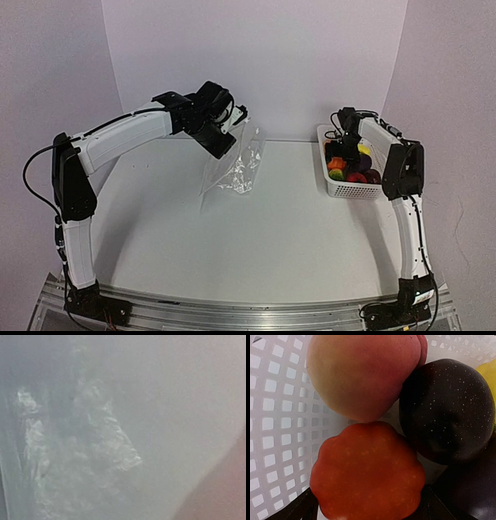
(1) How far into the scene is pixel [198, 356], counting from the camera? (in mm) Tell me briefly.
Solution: Roughly 358 mm.
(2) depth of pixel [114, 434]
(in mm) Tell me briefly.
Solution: Somewhere near 340 mm.
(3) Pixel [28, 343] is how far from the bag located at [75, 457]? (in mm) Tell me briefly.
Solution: The distance is about 153 mm.
